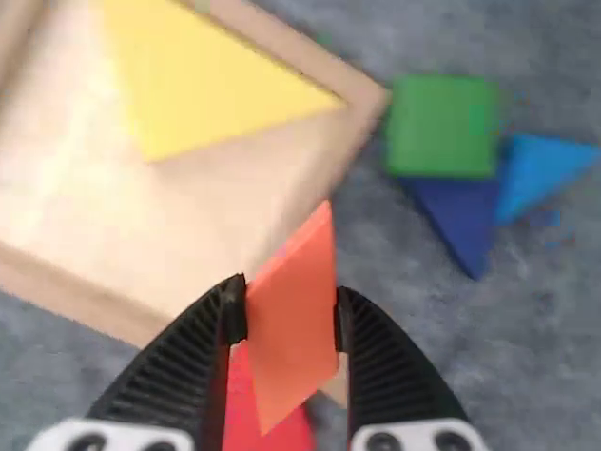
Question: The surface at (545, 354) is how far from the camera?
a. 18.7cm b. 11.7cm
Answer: a

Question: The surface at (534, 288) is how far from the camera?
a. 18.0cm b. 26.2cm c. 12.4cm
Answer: a

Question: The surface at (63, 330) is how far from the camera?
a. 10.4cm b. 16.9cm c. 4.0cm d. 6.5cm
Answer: b

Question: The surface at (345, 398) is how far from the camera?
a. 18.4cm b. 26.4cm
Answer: a

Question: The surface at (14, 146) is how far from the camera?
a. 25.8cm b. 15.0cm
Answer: b

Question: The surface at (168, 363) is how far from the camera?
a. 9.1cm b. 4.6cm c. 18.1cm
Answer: a

